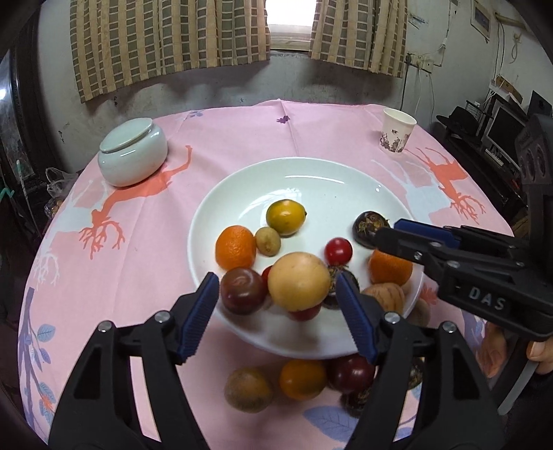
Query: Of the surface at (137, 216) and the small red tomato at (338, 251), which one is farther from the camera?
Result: The surface at (137, 216).
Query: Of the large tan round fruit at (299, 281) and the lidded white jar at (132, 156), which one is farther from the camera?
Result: The lidded white jar.
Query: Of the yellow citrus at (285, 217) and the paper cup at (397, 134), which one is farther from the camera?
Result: The paper cup.
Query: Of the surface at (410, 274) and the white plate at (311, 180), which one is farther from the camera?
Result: The white plate at (311, 180).
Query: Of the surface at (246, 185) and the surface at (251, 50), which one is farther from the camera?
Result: The surface at (251, 50).
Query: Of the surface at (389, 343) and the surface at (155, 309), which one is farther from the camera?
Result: The surface at (155, 309).
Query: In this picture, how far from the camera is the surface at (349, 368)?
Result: 12.4 cm.
